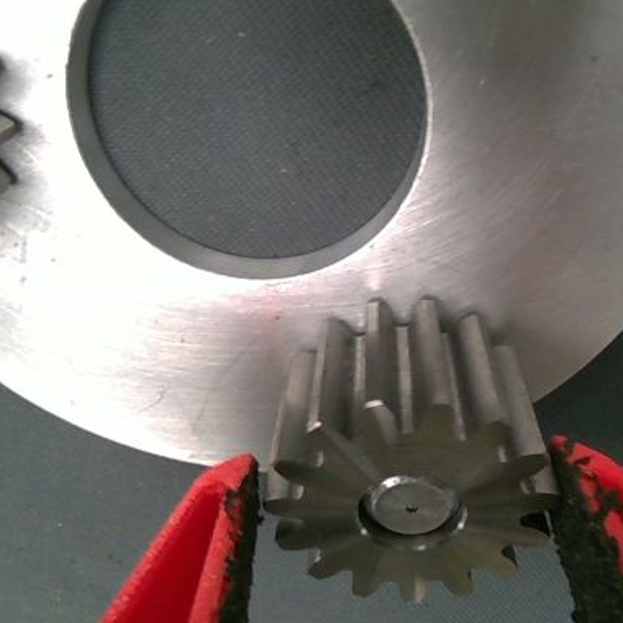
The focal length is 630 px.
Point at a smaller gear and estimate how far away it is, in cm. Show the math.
Location: (407, 445)
Opposite edges: (264, 495), (531, 409)
Apparent size = √((531 - 264)² + (495 - 409)²) = 281 px
Physical size ≈ 3.9 cm
Distance = focal length × physical size / apparent size = 630 × 3.9 / 281 = 8.7 cm
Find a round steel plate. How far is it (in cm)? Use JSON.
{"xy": [602, 161], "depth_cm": 9.1}
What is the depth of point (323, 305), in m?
0.105
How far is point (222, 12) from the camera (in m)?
0.087
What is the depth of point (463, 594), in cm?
9.7
